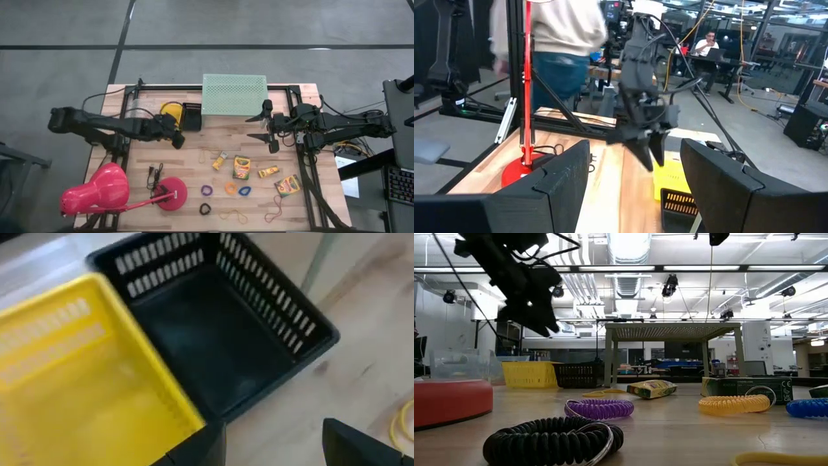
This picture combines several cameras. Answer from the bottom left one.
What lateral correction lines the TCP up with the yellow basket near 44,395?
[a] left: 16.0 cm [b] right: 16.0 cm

a

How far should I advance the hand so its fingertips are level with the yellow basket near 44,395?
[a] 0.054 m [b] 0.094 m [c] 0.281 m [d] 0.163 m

b

